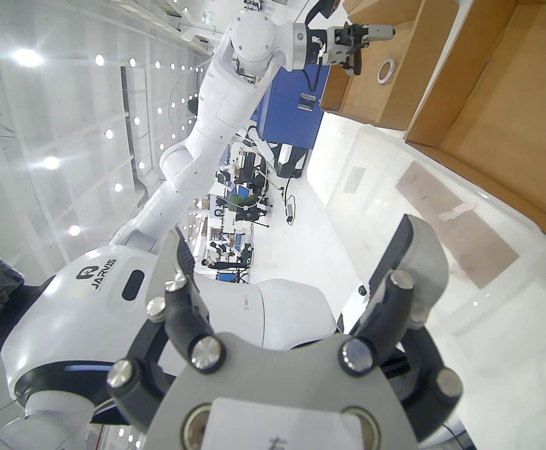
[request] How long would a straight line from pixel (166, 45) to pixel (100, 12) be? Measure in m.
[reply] 2.34 meters
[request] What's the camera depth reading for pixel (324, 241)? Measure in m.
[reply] 1.86 meters
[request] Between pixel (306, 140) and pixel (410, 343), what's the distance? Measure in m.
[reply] 1.53 meters
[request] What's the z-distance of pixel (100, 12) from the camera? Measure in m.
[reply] 3.50 meters
